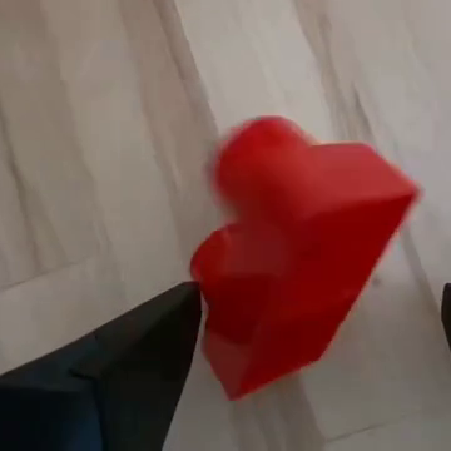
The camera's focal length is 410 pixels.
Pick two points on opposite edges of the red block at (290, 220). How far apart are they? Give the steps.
Actual span ≈ 6.6 cm
Endpoints: (208, 359), (336, 144)
Apparent span = √((336 - 208)² + (359 - 144)²) = 250 px
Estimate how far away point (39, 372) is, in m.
0.061
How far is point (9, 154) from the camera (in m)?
0.144
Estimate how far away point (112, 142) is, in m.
0.140
